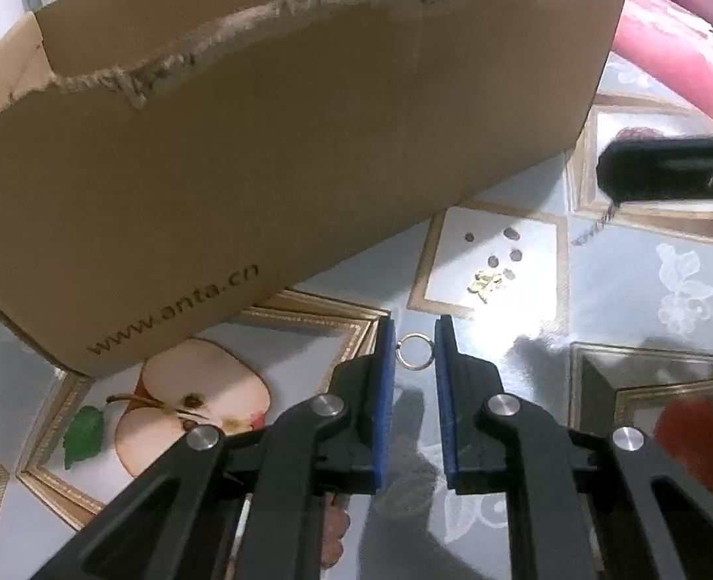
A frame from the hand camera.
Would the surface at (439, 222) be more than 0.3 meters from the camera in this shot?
nope
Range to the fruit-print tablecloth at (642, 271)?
Its depth is about 16.0 centimeters.
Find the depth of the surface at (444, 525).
The depth is 11.5 centimeters.
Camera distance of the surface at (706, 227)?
It's roughly 16.8 centimeters from the lens.
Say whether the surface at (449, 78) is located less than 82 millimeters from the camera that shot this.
nope
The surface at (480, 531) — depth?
I'd estimate 11.2 centimeters.
